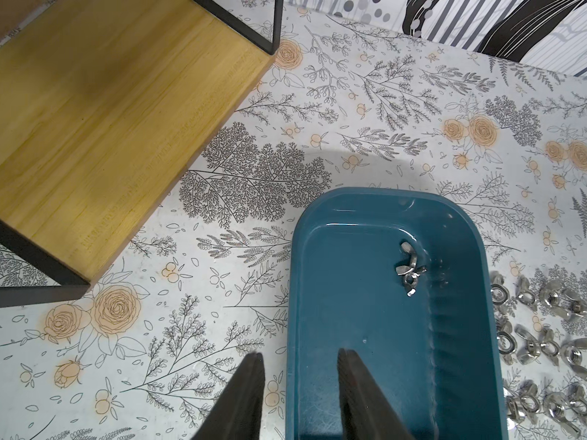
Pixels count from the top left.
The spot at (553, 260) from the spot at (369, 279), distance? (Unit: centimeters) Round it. Roughly 23 cm.
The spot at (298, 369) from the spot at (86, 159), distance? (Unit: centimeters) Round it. Roughly 26 cm.
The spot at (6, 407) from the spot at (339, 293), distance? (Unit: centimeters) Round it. Roughly 28 cm.
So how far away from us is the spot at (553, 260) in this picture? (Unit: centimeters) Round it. Roughly 29 cm.
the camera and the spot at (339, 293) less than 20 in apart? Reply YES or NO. YES.
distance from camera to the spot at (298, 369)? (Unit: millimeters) Roughly 223 mm.
